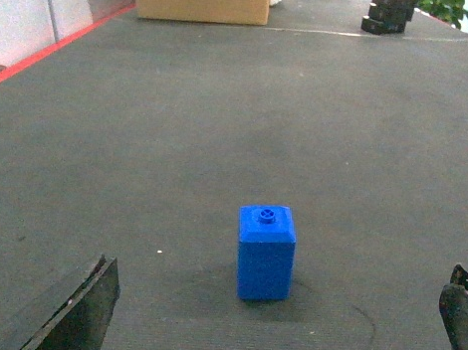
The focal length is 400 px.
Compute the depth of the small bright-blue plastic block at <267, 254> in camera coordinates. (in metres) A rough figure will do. 0.32 m
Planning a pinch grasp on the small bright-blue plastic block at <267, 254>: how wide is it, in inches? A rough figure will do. 2 in
